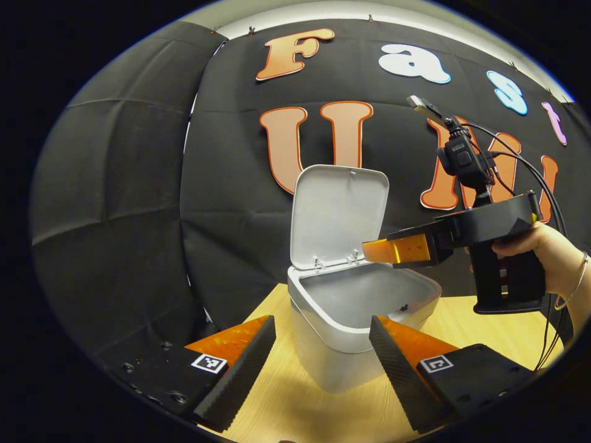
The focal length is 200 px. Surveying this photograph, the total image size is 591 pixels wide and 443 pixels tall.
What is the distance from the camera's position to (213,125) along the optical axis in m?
0.567

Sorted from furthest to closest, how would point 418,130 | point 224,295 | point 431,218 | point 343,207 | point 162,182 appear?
point 224,295, point 162,182, point 431,218, point 418,130, point 343,207

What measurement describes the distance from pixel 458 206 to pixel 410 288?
33.2cm

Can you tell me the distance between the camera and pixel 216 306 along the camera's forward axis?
77.2 centimetres

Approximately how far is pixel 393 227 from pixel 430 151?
0.904 feet

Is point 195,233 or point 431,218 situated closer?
point 431,218

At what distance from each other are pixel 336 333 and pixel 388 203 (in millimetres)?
425

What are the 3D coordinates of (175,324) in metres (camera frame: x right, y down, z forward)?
(-0.469, 0.425, 0.540)

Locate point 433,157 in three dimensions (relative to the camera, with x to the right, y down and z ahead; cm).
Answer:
(36.6, -20.3, 41.1)

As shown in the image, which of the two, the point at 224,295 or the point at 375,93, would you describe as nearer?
the point at 375,93

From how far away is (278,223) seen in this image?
0.629 m

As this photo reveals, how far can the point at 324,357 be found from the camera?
0.733 feet

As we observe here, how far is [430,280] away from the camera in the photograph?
0.274 meters

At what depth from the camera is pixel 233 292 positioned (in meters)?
0.752

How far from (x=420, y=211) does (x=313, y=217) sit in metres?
0.347

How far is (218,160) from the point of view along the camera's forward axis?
0.597 metres

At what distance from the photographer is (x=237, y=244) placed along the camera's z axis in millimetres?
686

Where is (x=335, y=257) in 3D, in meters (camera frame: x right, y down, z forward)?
(0.081, 0.084, 0.388)

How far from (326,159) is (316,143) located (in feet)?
0.194

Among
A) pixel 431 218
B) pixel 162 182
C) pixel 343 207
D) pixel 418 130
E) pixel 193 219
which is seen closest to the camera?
pixel 343 207

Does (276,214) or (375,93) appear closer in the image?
(375,93)

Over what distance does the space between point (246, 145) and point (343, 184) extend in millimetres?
409

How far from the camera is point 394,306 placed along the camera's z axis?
36.2 cm
